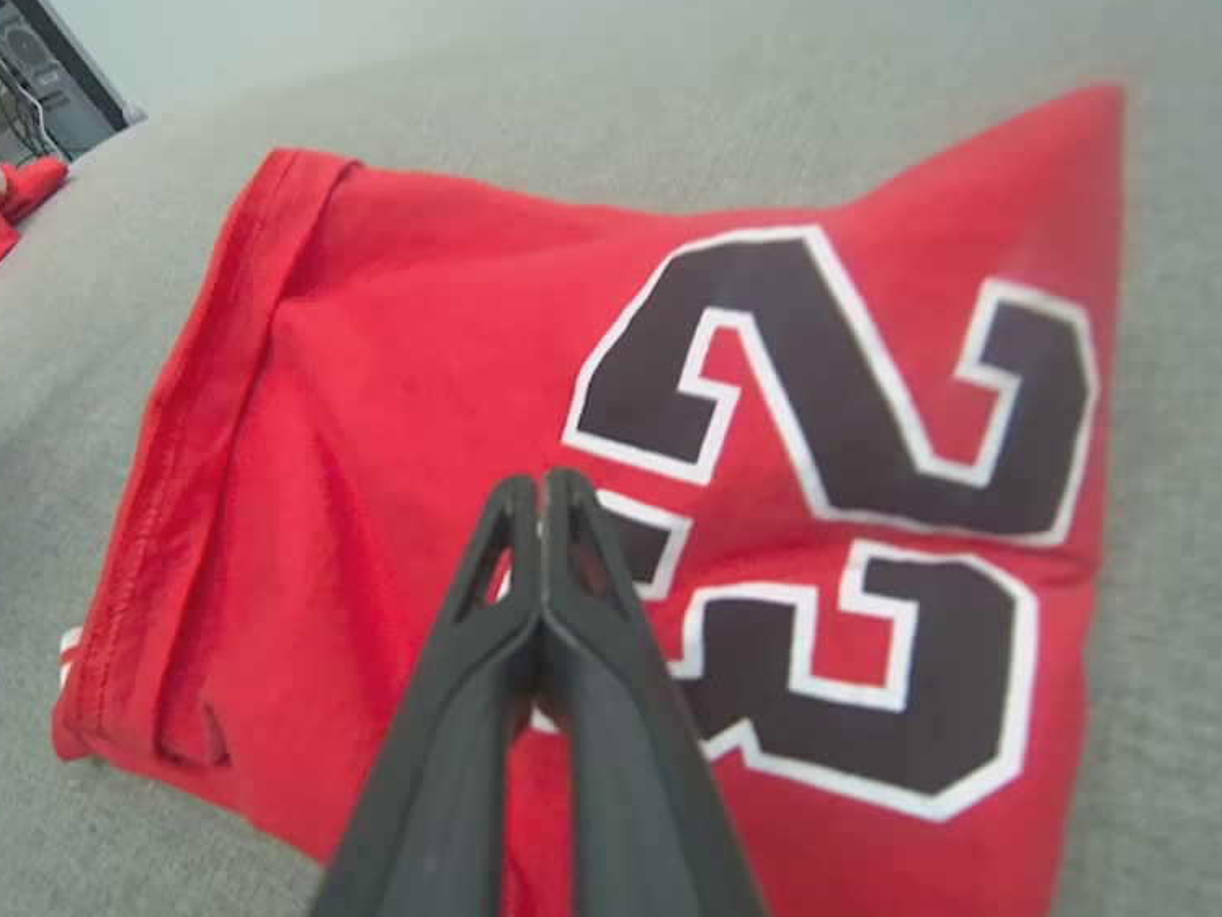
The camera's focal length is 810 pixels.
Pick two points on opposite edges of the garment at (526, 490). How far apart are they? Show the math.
Physical size ≈ 18.5 cm
Endpoints: (135, 465), (1102, 527)
Apparent size = sqrt((1102 - 135)^2 + (527 - 465)^2) = 969 px
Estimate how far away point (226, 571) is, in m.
0.172
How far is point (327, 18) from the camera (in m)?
0.844
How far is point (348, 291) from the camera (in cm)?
19.0
